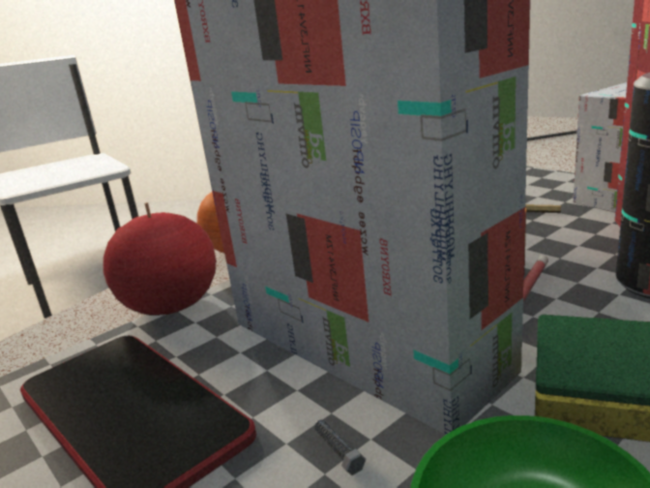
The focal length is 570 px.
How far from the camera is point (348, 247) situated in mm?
265

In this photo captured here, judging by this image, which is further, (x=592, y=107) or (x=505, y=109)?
(x=592, y=107)

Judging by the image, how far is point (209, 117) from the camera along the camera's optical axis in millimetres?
316

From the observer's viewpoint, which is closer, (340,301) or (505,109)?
(505,109)

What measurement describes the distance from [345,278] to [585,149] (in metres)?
0.321

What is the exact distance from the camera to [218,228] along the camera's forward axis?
0.462m

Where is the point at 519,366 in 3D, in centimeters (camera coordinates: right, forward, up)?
(10.2, 29.1, -6.4)

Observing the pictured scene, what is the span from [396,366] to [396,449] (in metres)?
0.037

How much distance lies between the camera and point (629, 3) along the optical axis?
2.444 m

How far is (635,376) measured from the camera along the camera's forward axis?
0.242 metres

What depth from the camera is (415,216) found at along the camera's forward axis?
227mm

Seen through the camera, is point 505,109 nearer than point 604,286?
Yes

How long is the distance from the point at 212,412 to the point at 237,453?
2.8 centimetres

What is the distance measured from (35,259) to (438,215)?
9.213 ft

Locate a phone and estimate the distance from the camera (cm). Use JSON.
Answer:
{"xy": [136, 417], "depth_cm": 28.9}

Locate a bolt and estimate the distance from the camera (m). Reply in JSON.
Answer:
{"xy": [340, 448], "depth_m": 0.251}

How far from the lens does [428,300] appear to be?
238mm

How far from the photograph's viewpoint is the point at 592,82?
2601 mm

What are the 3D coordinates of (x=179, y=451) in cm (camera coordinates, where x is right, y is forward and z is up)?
(-6.6, 26.2, -9.4)
